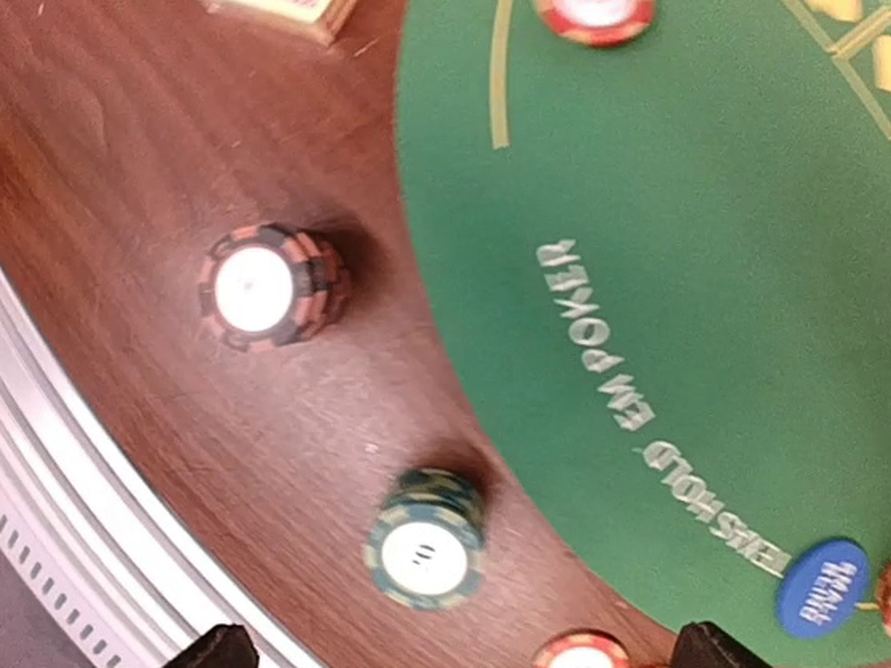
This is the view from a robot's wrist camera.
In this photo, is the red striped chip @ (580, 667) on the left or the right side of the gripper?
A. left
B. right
B. right
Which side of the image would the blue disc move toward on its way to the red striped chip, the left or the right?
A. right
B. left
B. left
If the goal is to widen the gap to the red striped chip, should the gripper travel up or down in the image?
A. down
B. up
B. up
